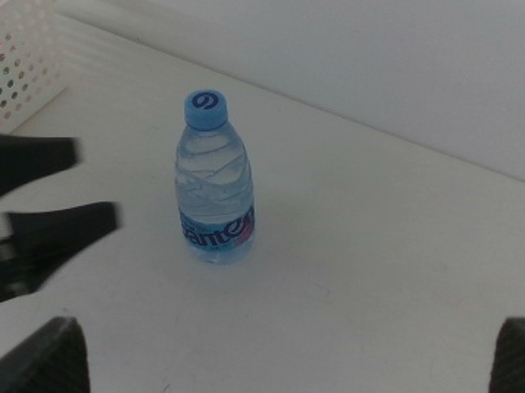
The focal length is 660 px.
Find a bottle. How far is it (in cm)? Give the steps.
Position in the image: (212, 162)
Edge pixels: (176, 178), (251, 173)
Apparent size = sqrt((251 - 176)^2 + (178 - 173)^2) = 75 px
Actual size: about 6.0 cm
Distance = focal length * actual size / apparent size = 660 * 6.0 / 75 = 52.8 cm
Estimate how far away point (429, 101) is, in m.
0.661
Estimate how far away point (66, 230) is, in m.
0.402
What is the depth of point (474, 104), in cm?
63.3
